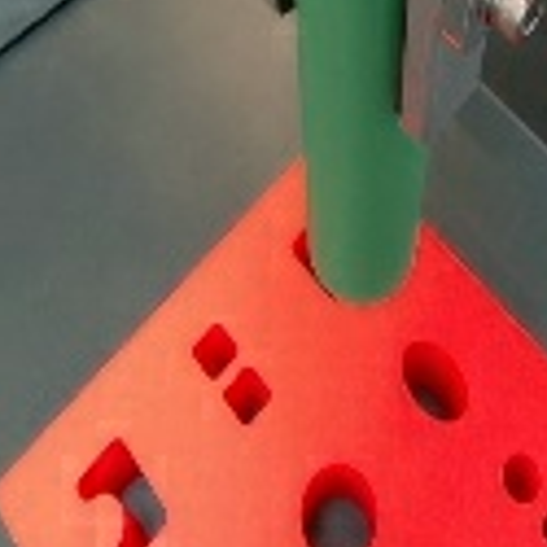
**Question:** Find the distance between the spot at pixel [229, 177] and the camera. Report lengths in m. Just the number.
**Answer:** 0.446

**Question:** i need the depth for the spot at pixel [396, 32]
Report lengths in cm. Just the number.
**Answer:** 12.1

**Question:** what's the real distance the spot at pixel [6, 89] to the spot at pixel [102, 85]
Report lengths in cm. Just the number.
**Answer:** 6.7

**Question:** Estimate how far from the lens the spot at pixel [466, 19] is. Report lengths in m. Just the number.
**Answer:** 0.105

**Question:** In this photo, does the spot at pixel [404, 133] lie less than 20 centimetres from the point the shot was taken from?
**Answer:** Yes

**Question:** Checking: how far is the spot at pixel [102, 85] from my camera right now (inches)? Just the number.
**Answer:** 18.8

